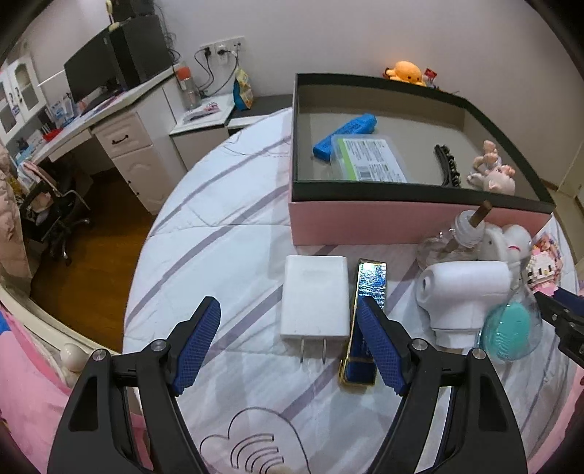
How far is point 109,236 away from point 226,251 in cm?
149.7

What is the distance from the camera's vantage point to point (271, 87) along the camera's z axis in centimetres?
104.1

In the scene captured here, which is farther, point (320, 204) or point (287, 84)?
point (287, 84)

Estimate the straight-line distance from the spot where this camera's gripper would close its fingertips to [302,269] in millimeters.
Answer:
20

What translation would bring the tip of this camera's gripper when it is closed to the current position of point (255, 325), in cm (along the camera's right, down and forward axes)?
(-1.9, 1.8, 0.1)

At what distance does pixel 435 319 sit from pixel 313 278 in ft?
0.264

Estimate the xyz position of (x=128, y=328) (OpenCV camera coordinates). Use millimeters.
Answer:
(-123, 69, 134)

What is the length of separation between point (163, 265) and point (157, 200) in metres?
1.132

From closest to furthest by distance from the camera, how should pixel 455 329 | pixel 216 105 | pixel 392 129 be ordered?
1. pixel 455 329
2. pixel 392 129
3. pixel 216 105

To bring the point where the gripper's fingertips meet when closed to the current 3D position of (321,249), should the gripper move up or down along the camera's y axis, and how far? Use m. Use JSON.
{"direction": "up", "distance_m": 0.028}

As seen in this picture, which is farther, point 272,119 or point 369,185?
point 272,119

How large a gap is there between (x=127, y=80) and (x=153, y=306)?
1134mm

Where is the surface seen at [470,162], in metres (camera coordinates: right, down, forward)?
(0.236, -0.099, 0.204)

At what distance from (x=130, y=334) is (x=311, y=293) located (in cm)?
14.0

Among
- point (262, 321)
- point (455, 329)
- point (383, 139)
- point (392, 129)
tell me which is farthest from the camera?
point (392, 129)

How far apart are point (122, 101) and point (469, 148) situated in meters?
1.051

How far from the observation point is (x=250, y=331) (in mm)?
129

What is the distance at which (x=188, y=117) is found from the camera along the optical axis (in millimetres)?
924

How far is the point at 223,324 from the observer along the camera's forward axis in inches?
5.20

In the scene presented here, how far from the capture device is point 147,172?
908mm

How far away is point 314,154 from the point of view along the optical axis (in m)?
0.210

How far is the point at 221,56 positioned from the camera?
856mm

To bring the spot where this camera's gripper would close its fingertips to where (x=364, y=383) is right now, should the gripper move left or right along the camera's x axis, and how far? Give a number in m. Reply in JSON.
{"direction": "right", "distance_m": 0.042}

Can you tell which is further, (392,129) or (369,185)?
(392,129)

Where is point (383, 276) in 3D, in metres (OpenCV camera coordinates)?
(0.060, 0.023, 0.131)

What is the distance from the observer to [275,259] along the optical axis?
0.156 m

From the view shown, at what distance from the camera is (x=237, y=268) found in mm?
154
